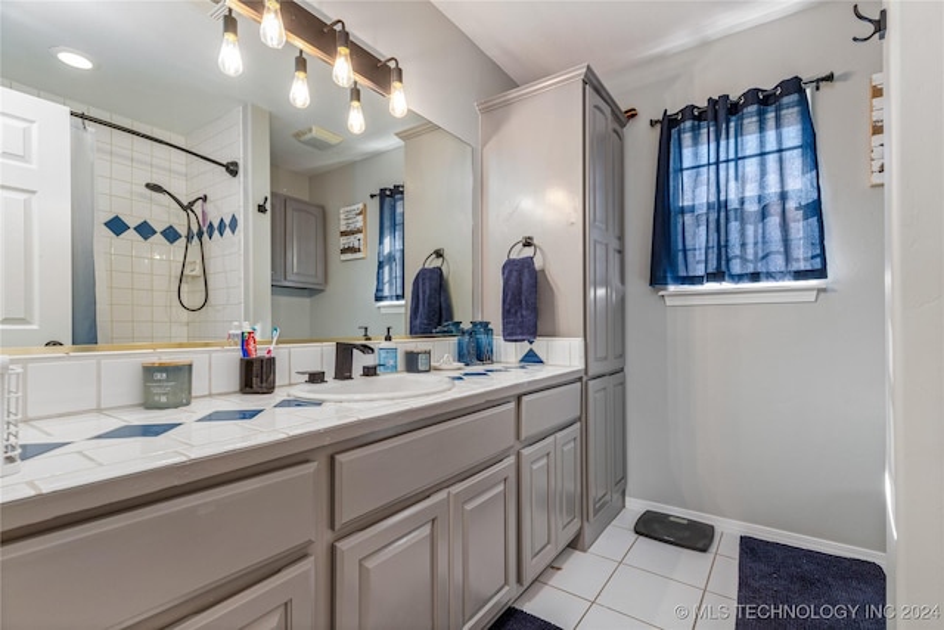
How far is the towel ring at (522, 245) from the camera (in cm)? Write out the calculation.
Edges: (507, 252), (537, 252)
True span ≈ 15.0 cm
Span in pixels = 537 - 507 = 30 px
Focal length ≈ 420 px
Distance from the camera = focal length · true span / span in pixels = 420 · 15.0 / 30 = 210.0 cm
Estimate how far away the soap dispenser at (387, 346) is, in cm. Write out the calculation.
Edges: (387, 326), (388, 373)
True span ≈ 18.3 cm
Span in pixels = √((388 - 387)² + (373 - 326)²) = 47 px
Distance from the camera = focal length · true span / span in pixels = 420 · 18.3 / 47 = 163.5 cm
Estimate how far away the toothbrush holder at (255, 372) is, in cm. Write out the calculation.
Edges: (257, 356), (257, 394)
True span ≈ 10.8 cm
Span in pixels = 394 - 356 = 38 px
Distance from the camera = focal length · true span / span in pixels = 420 · 10.8 / 38 = 119.4 cm
